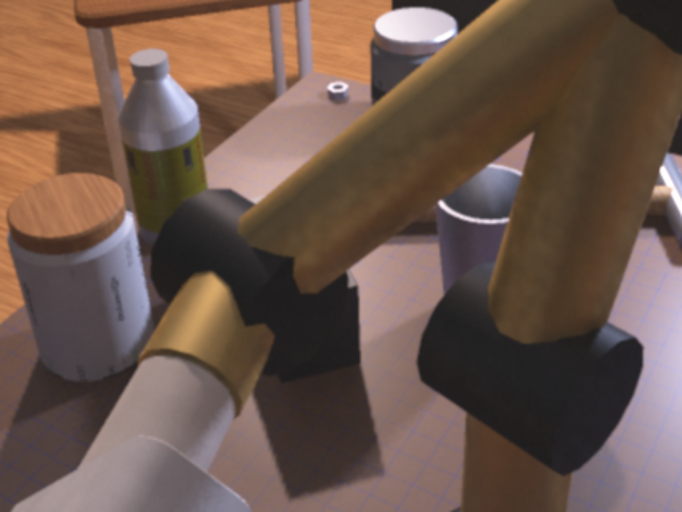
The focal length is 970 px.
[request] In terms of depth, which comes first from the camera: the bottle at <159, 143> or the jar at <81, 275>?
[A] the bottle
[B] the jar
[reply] B
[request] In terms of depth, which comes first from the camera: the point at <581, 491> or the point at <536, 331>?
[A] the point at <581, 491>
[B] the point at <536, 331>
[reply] B
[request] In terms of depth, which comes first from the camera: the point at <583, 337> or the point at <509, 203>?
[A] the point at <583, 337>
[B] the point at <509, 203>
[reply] A
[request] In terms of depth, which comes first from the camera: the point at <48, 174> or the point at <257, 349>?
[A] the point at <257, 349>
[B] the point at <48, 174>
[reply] A
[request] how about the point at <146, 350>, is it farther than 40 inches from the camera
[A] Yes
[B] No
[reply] B
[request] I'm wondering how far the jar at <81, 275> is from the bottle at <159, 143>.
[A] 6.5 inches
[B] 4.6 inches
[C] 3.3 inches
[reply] A
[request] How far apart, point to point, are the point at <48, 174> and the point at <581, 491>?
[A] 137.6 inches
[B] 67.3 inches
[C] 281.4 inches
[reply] B
